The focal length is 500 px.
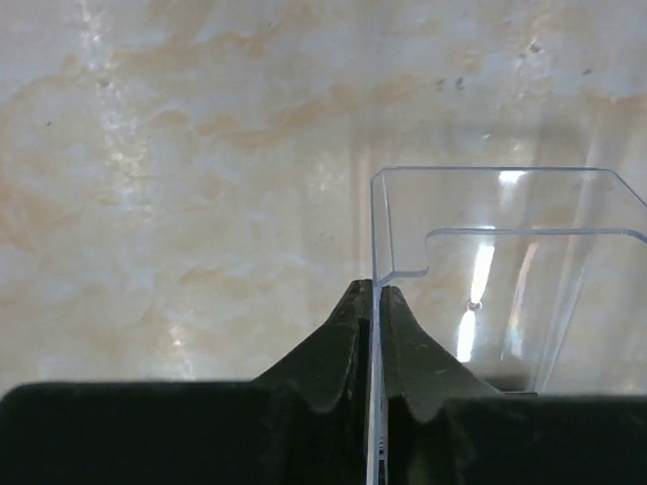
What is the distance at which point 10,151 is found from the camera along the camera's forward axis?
198mm

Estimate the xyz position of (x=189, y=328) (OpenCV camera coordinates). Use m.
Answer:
(-0.062, 0.041, 0.243)

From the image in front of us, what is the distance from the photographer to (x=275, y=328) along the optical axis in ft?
0.79

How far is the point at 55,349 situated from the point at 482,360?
0.21 m

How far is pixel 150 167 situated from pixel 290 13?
80 mm

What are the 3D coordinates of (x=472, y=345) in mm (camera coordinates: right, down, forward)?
(74, 51, 241)

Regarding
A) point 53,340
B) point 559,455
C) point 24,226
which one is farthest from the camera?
point 53,340

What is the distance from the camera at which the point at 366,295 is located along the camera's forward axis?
131mm

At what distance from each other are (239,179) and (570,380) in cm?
19.7

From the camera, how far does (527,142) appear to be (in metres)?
0.18

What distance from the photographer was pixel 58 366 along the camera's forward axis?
0.26 metres

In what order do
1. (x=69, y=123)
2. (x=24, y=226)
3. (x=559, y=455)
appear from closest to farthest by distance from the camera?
1. (x=559, y=455)
2. (x=69, y=123)
3. (x=24, y=226)

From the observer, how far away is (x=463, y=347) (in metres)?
0.24

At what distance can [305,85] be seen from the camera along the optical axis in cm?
17.8

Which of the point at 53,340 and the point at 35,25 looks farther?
the point at 53,340

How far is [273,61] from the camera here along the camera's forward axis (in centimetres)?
17.4

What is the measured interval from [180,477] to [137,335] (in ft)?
0.76

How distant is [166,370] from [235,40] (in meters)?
0.17

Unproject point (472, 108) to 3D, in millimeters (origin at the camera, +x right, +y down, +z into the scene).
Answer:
(55, -50, 179)

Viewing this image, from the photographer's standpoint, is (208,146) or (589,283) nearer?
(208,146)

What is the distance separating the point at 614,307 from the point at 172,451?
24.4 cm

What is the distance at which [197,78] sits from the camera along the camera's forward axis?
17.9cm

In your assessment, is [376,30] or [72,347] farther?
[72,347]
